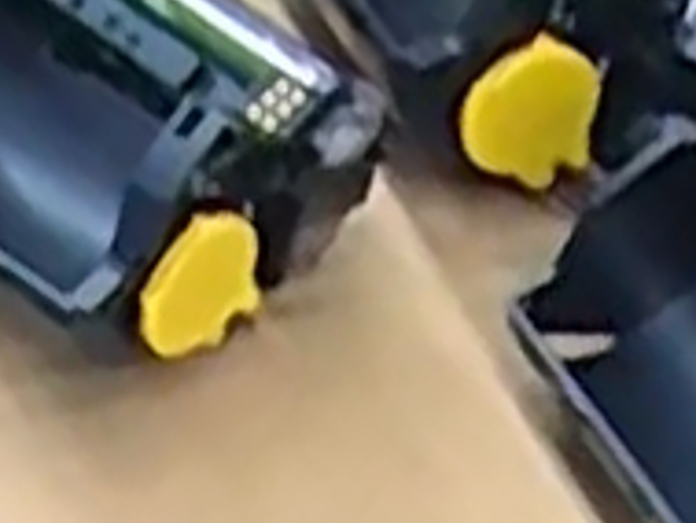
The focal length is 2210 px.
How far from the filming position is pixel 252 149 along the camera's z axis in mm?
269

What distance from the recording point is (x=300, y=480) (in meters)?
0.29

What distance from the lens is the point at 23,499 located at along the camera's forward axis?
27.5cm

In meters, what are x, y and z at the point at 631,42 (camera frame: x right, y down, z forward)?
(0.038, -0.029, 0.304)

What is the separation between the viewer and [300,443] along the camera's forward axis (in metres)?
0.29

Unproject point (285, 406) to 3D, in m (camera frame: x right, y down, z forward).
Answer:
(-0.008, 0.020, 0.298)

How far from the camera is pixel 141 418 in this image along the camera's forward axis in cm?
29.1

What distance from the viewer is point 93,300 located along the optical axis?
0.27m

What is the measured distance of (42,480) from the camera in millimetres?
279

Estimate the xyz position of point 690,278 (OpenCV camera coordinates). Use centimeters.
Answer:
(4.6, 0.2, 30.7)

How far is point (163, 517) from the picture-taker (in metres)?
0.28

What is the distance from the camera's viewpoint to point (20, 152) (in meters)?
0.31
